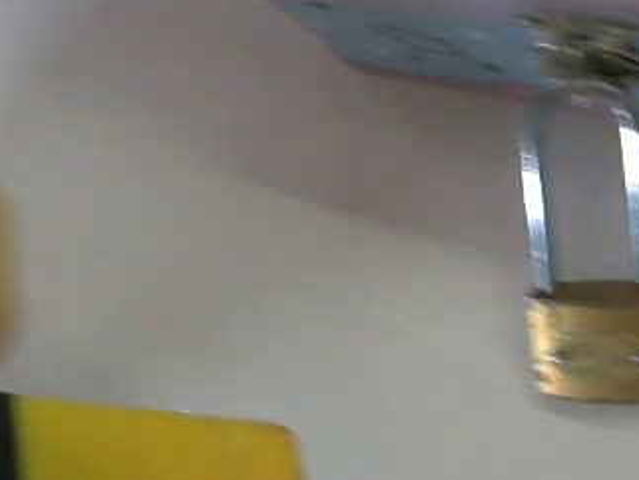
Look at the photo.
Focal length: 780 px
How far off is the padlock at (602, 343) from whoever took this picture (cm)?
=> 17.3 cm
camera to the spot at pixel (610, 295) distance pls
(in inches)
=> 6.8 in
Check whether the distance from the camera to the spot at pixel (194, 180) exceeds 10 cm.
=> yes
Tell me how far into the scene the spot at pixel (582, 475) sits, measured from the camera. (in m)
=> 0.187 m
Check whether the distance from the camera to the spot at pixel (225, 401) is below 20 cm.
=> no
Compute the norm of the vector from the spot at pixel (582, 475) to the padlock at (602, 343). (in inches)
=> 1.4 in
